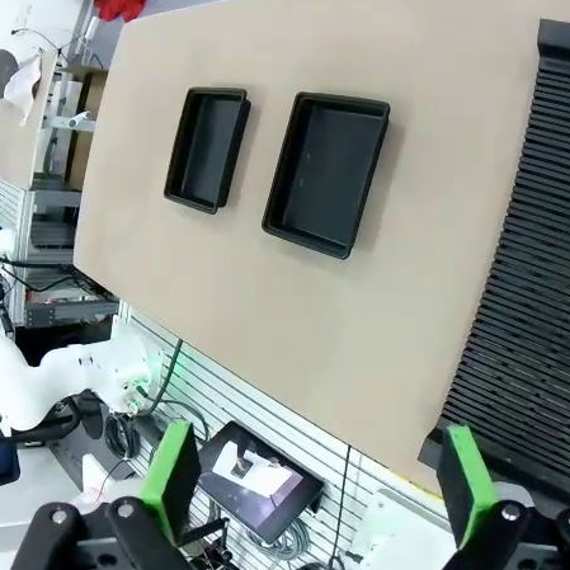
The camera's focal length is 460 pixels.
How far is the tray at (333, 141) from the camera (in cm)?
56.3
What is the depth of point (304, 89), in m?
0.574
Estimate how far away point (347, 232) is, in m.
0.551
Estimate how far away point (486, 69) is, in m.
0.430
